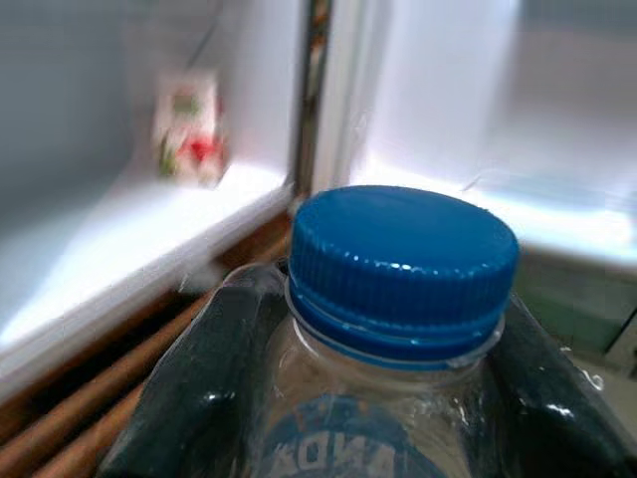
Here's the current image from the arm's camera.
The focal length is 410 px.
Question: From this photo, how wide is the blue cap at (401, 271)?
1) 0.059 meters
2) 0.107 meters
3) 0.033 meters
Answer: 3)

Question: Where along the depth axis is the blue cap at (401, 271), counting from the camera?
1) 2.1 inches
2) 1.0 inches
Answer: 1)

